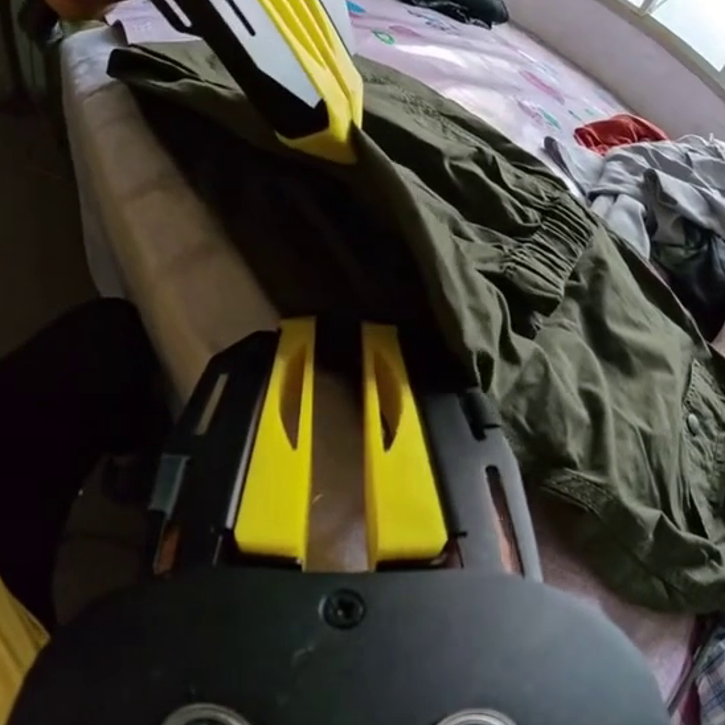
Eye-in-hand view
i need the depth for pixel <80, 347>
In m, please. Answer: 0.375 meters.
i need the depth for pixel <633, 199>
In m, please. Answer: 0.448 meters.
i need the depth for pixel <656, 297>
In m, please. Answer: 0.358 meters.
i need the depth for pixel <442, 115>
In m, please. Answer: 0.348 meters.
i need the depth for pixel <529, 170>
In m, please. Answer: 0.328 meters.
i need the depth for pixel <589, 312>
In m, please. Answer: 0.302 meters.
